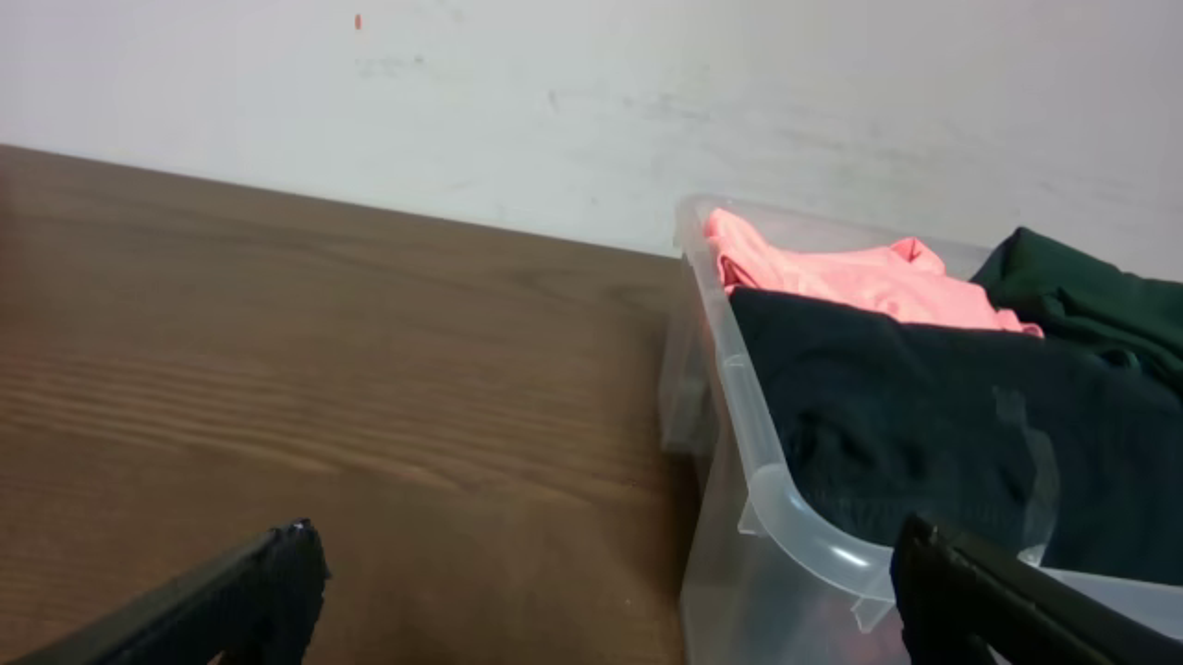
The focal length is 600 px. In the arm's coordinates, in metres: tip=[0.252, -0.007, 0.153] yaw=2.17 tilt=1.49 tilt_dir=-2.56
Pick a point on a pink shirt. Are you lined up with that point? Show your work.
Pink shirt: pixel (890, 279)
Going straight down, the gripper lands: below the image
Error right in the image ≈ 0.167 m
Error up in the image ≈ 0.224 m
Image right, in the arm's axes = (cos(yaw), sin(yaw)) = (cos(2.17), sin(2.17)) = (-0.564, 0.826)
Image up, in the arm's axes = (-sin(yaw), cos(yaw)) = (-0.826, -0.564)
Move = error right × image right + error up × image up = 0.167 × (-0.564, 0.826) + 0.224 × (-0.826, -0.564) = (-0.279, 0.012) m
Goal = tip + move = (0.252, -0.007) + (-0.279, 0.012) = (-0.027, 0.005) m
Length of the move = √((-0.279)² + 0.012²) = 0.279 m
Lined up (within 0.02 m)? 0.279 ≥ 0.02, so no
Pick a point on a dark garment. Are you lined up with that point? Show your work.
Dark garment: pixel (914, 407)
Going straight down, the gripper lands: below the image
Error right in the image ≈ 0.125 m
Error up in the image ≈ 0.107 m
Image right, in the arm's axes = (cos(yaw), sin(yaw)) = (cos(2.17), sin(2.17)) = (-0.564, 0.826)
Image up, in the arm's axes = (-sin(yaw), cos(yaw)) = (-0.826, -0.564)
Move = error right × image right + error up × image up = 0.125 × (-0.564, 0.826) + 0.107 × (-0.826, -0.564) = (-0.159, 0.043) m
Goal = tip + move = (0.252, -0.007) + (-0.159, 0.043) = (0.093, 0.036) m
Length of the move = √((-0.159)² + 0.043²) = 0.165 m
Lined up (within 0.02 m)? 0.165 ≥ 0.02, so no
